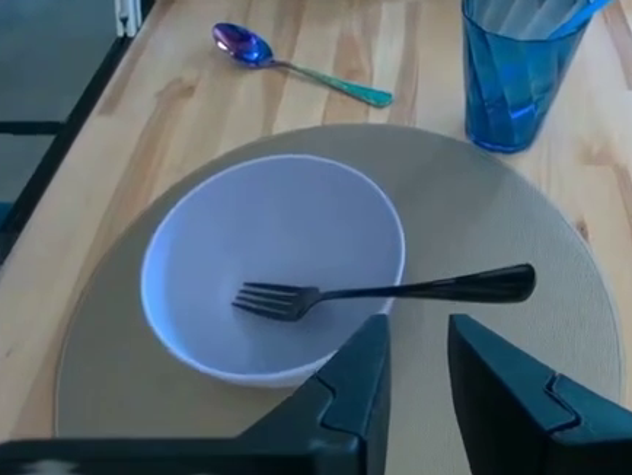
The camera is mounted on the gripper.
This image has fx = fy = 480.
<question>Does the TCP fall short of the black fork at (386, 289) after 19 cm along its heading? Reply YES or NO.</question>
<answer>NO</answer>
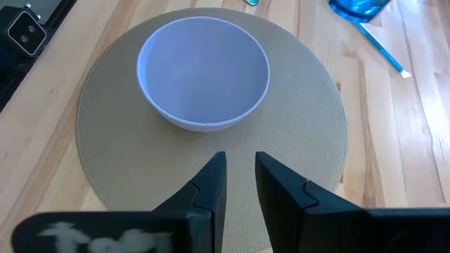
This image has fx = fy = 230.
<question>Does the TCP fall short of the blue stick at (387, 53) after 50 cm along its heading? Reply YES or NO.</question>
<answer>NO</answer>
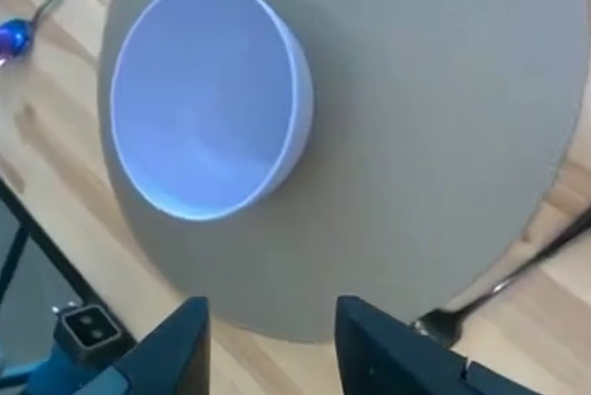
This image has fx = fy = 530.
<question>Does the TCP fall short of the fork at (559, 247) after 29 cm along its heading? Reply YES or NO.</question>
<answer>NO</answer>
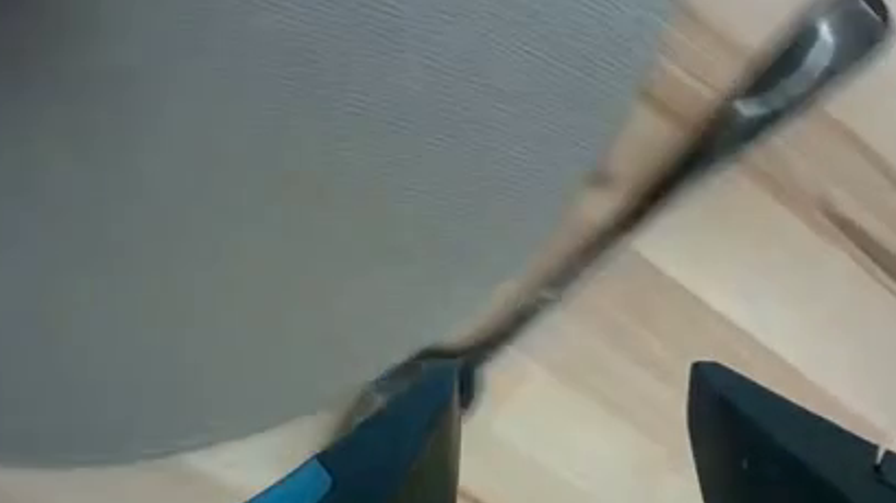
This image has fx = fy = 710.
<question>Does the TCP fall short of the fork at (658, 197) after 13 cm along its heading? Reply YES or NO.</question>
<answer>NO</answer>
